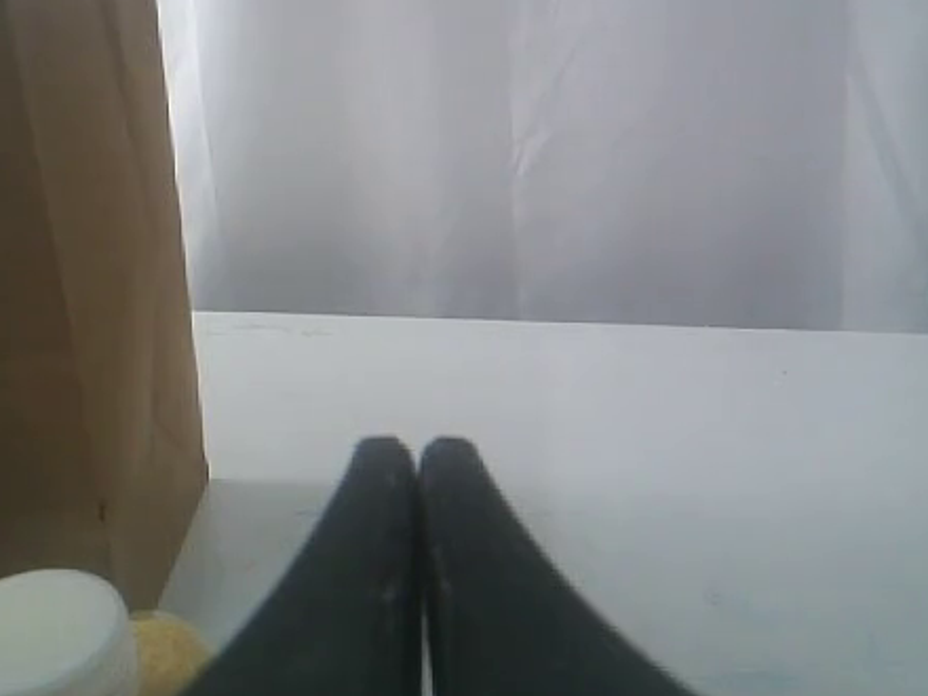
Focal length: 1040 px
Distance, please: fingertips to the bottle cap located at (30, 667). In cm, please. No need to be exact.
12 cm
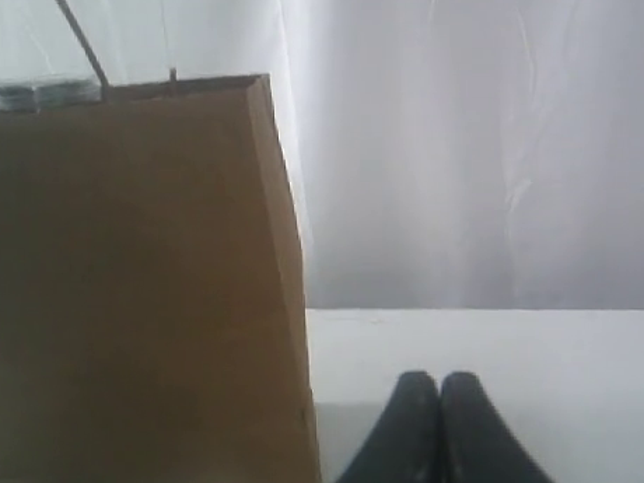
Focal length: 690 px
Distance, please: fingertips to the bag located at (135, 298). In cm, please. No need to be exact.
32 cm
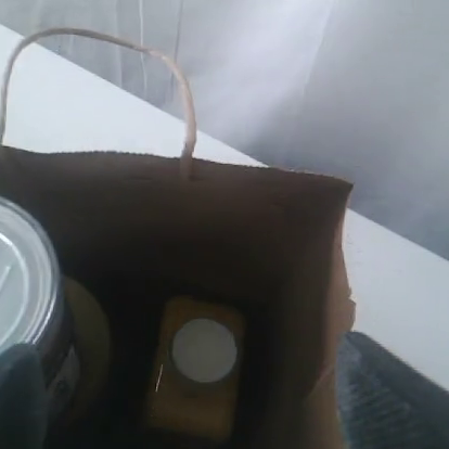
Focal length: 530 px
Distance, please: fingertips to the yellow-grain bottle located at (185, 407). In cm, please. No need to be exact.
19 cm
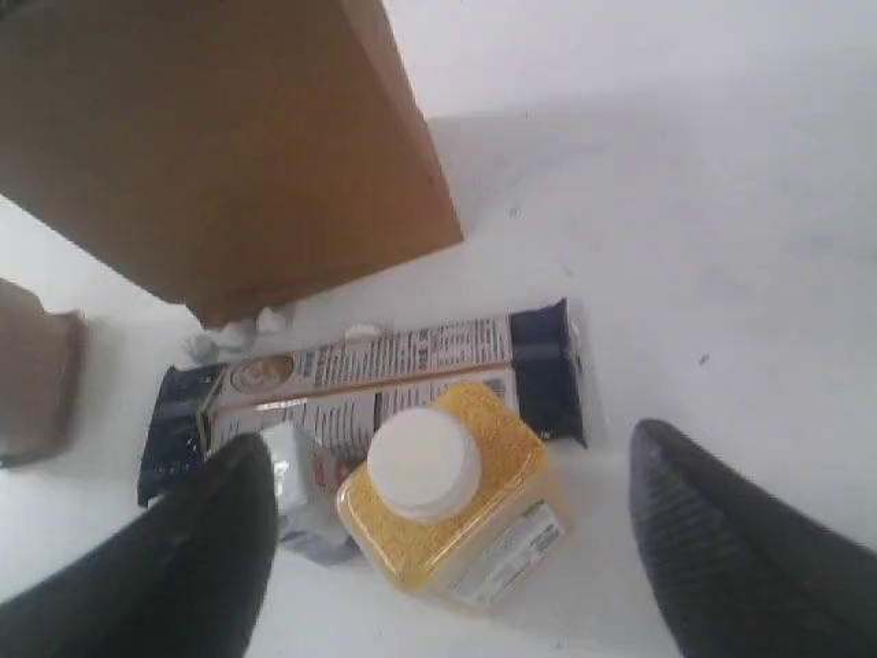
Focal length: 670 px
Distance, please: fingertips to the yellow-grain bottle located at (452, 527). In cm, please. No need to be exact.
14 cm
